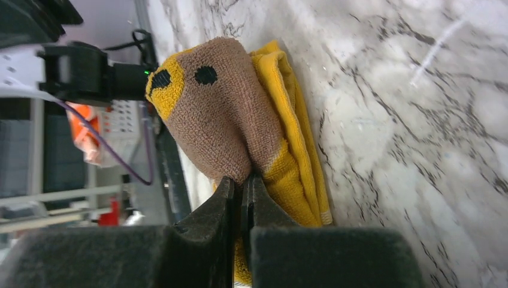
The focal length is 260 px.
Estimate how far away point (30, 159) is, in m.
1.825
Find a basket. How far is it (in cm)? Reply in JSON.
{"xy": [118, 121], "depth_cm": 60.6}
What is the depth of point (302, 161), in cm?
13.6
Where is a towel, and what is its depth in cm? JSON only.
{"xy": [224, 96], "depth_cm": 13.5}
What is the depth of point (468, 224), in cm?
8.8
